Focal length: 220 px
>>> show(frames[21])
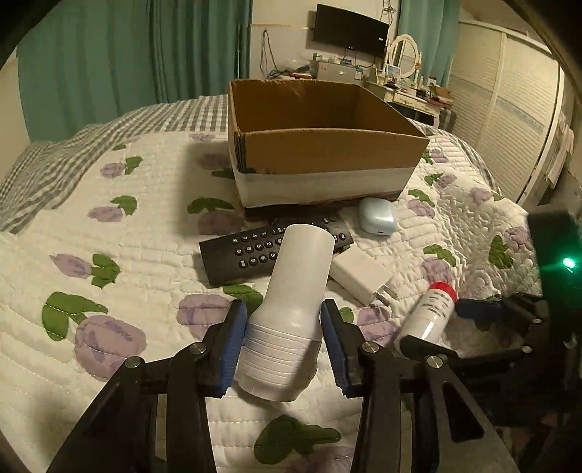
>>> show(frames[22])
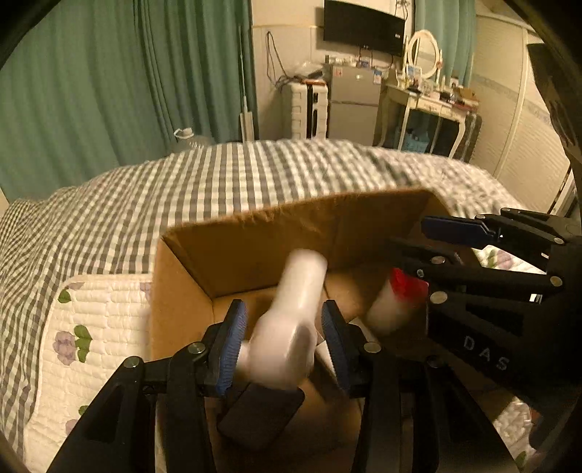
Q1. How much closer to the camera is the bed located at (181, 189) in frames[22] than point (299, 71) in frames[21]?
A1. 41.3 inches

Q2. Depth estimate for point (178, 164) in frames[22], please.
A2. ~13.1 inches

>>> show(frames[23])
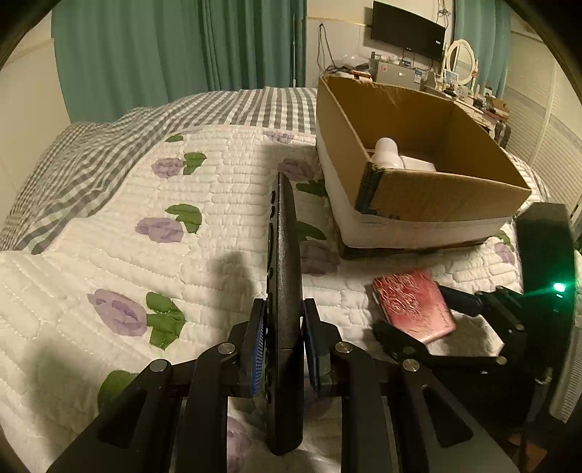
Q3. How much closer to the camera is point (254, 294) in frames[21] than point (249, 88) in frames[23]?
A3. 59.5 inches

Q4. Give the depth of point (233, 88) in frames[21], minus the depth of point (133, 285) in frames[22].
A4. 1.9 inches

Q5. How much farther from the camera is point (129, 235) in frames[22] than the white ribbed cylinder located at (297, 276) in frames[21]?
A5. 5.3 inches

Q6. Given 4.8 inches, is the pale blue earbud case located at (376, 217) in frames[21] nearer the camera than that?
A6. No

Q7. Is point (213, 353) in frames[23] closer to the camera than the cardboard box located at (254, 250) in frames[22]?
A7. Yes

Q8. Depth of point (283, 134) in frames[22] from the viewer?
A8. ~72.8 inches

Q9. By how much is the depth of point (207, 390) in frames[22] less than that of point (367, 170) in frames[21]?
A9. 5.8 inches

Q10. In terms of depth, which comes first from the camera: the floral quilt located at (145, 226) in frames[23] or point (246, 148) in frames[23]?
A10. The floral quilt located at (145, 226) in frames[23]

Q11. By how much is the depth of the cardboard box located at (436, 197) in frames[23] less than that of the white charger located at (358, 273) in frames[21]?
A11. 2.8 inches

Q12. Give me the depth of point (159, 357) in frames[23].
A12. ~4.3 inches

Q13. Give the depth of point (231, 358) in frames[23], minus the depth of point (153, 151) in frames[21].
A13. -8.1 inches

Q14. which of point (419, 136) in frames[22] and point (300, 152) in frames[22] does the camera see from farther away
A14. Point (419, 136) in frames[22]

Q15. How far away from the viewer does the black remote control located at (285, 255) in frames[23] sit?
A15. ~4.4 inches

